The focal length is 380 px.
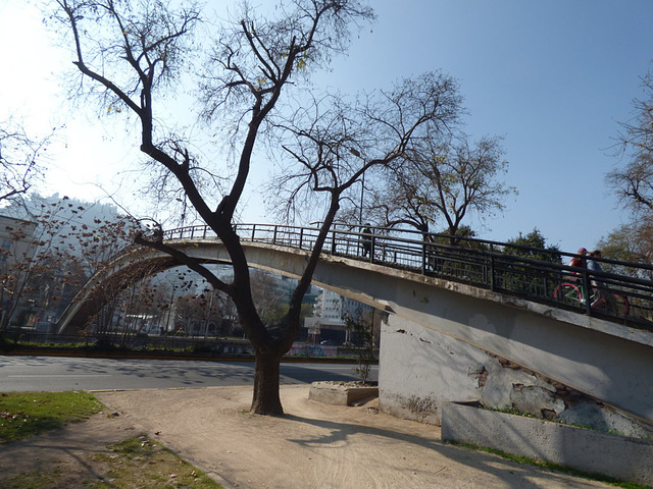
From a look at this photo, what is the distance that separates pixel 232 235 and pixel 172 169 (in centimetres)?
228

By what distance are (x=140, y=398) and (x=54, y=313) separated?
86.3 metres

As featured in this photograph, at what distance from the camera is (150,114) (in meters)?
10.3

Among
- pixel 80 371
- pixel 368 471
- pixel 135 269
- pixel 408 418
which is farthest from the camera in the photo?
pixel 135 269

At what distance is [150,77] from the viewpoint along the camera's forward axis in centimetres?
1058

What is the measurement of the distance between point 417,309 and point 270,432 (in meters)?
4.75

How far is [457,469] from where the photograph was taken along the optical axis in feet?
19.5

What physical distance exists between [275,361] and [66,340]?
76.1 feet

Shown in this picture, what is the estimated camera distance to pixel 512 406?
8469mm

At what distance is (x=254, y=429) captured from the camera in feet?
26.1

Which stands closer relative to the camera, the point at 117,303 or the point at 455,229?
the point at 455,229

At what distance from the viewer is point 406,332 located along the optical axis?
37.3 feet

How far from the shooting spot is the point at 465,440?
24.7 ft

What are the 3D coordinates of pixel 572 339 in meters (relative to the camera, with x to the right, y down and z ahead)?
(4.72, 1.83, 7.30)

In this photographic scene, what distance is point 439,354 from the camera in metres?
10.4

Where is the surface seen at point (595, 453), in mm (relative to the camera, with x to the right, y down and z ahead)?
(4274, 3333, 6066)

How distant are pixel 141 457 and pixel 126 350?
2244 centimetres

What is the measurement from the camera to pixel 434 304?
31.9 feet

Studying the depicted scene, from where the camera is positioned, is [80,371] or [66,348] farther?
[66,348]

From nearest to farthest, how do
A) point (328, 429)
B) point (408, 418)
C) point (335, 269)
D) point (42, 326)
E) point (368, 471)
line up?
point (368, 471) → point (328, 429) → point (408, 418) → point (335, 269) → point (42, 326)

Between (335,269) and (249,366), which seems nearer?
(335,269)

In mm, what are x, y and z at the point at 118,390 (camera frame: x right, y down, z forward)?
(-6402, 4514, 11766)

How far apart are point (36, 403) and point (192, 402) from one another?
3.57 meters
